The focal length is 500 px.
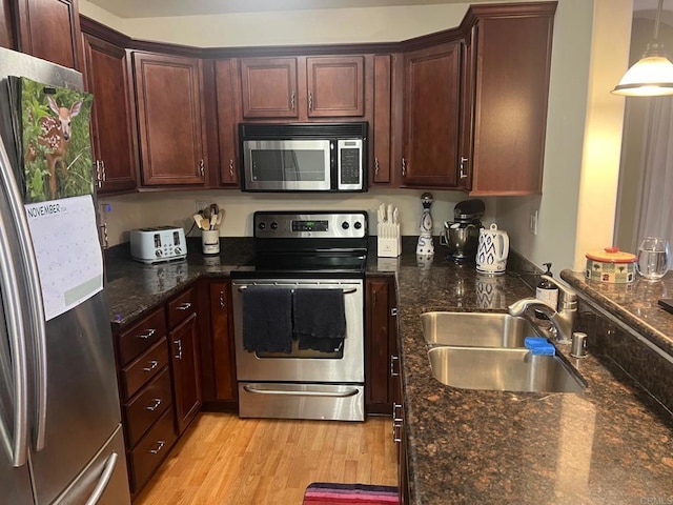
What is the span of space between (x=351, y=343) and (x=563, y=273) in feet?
4.24

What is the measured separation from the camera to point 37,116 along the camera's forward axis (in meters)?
1.22

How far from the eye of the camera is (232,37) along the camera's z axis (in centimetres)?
318

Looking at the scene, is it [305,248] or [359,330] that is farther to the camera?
[305,248]

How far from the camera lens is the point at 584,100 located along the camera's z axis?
180 centimetres

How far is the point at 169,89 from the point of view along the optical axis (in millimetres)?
2893

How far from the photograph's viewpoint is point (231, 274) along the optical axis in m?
2.79

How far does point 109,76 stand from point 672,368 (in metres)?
2.72

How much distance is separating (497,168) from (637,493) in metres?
1.67

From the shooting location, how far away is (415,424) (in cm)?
115

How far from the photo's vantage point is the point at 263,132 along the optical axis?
297 cm

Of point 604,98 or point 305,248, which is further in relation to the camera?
point 305,248

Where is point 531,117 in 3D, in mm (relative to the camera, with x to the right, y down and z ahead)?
(893, -619, 2271)

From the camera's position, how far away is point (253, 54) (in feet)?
9.61

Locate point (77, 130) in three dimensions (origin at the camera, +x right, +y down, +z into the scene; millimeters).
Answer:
(-740, -347, 1417)

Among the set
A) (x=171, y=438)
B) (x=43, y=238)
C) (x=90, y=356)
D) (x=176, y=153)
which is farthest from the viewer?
(x=176, y=153)

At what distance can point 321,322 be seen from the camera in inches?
107

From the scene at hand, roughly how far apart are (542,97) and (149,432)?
2342 millimetres

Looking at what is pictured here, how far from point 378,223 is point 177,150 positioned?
1.31m

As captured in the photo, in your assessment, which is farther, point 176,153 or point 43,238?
point 176,153

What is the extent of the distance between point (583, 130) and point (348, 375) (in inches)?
69.0

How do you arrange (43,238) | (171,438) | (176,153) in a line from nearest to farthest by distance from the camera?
(43,238) → (171,438) → (176,153)

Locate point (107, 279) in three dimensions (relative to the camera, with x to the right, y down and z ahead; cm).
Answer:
(-120, 14, 261)
